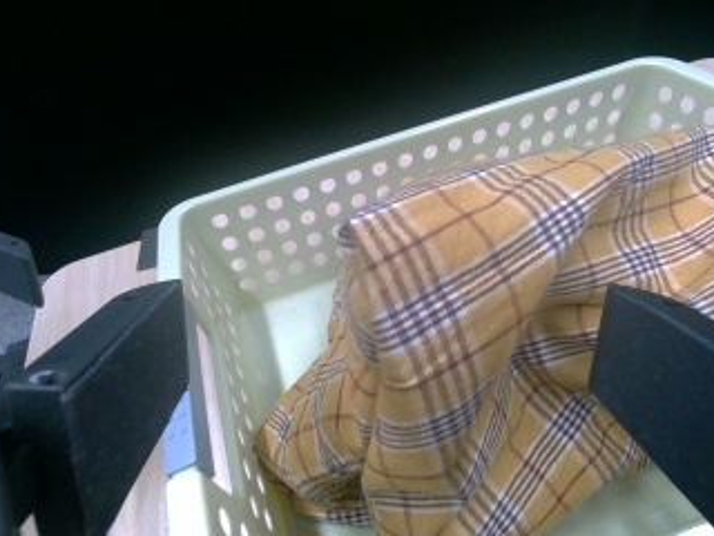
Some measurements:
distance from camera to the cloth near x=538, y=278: 12.5 centimetres
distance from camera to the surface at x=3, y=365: 119.5 centimetres
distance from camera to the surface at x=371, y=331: 11.5 centimetres
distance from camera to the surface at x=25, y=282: 17.4 centimetres
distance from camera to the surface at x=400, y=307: 11.2 centimetres
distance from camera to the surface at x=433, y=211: 12.1 centimetres
